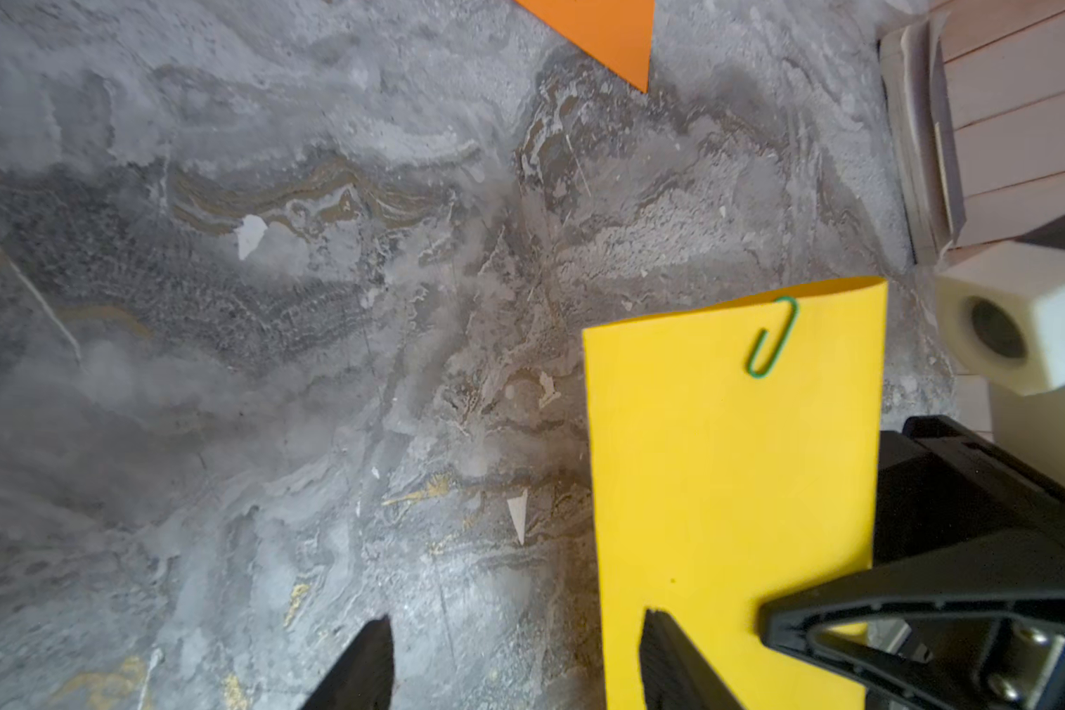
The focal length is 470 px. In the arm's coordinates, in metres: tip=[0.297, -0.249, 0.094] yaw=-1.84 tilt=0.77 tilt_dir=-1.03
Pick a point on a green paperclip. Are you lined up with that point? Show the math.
Green paperclip: at (771, 337)
Going straight down, the gripper lands at: (390, 537)
Gap right in the image ≈ 0.077 m
Gap up in the image ≈ 0.060 m
Image right, in the arm's axes = (cos(yaw), sin(yaw)) = (cos(-1.84), sin(-1.84)) = (-0.266, -0.964)
Image up, in the arm's axes = (-sin(yaw), cos(yaw)) = (0.964, -0.266)
Move = gap right × image right + gap up × image up = 0.077 × (-0.266, -0.964) + 0.060 × (0.964, -0.266) = (0.037, -0.090) m
Goal = tip + move = (0.297, -0.249) + (0.037, -0.090) = (0.334, -0.339) m
Length of the move = √(0.037² + (-0.090)²) = 0.097 m
Lined up (within 0.02 m)? 0.097 ≥ 0.02, so no
